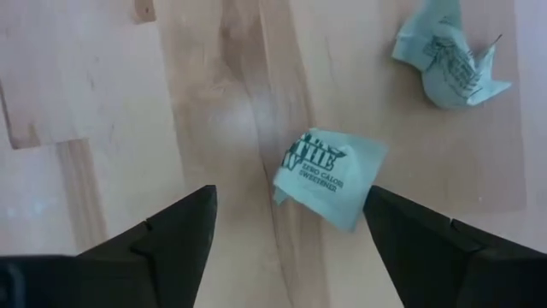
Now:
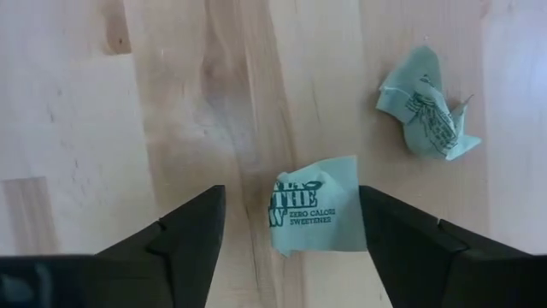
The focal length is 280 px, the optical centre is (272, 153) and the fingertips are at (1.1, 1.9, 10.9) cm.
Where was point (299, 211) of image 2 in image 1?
[312, 166]
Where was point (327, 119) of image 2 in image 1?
[342, 74]
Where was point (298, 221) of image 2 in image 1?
[307, 174]
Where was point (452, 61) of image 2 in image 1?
[477, 2]
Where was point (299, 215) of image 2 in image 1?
[311, 170]
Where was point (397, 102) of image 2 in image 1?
[414, 49]
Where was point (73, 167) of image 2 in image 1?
[110, 127]
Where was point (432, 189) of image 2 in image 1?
[455, 138]
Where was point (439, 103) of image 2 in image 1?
[458, 42]
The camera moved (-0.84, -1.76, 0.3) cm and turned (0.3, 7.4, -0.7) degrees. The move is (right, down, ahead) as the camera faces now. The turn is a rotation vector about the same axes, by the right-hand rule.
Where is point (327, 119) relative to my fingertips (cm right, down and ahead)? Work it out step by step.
Same point in image 1: (342, 74)
Lens distortion: small
Corrected for the turn = (342, 74) rotated by (-0.3, -7.4, 0.7) degrees = (305, 78)
Shift in y = 78 - 119 = -41 px
Pixels from centre = 78 - 153 = -75 px
Depth = (focal length × move down - pixels from centre × move ahead) / shift = (280 × (-1.76) - (-75) × 0.3) / (-41) = (-492.8 - (-22.5)) / (-41) = -470.3 / (-41) = 11.5 cm
Right of the camera = (x - centre x) × depth / focal length = (327 - 272) × 11.5 / 280 = 2.3 cm
Down from the camera = (y - centre y) × depth / focal length = (119 - 153) × 11.5 / 280 = -1.4 cm
Offset = (right, down, depth) - fingertips = (2.3, -1.4, 11.5) - (1.1, 1.9, 10.9) = (1.2, -3.3, 0.6) cm
If I closed now, would that point be between the fingertips? no
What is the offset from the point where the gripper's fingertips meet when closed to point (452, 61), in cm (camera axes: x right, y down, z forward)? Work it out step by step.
Same point in image 1: (477, 2)
Lens distortion: small
Corrected for the turn = (477, 2) rotated by (-0.3, -7.4, 0.7) degrees = (427, 18)
Shift in y = 18 - 61 = -43 px
Pixels from centre = 18 - 153 = -135 px
Depth = (focal length × move down - pixels from centre × move ahead) / shift = (280 × (-1.76) - (-135) × 0.3) / (-43) = (-492.8 - (-40.5)) / (-43) = -452.3 / (-43) = 10.5 cm
Right of the camera ≈ 6.9 cm
Down from the camera ≈ -3.5 cm
Offset = (right, down, depth) - fingertips = (6.9, -3.5, 10.5) - (1.1, 1.9, 10.9) = (5.8, -5.4, -0.4) cm
If I closed now, would that point be between the fingertips? no
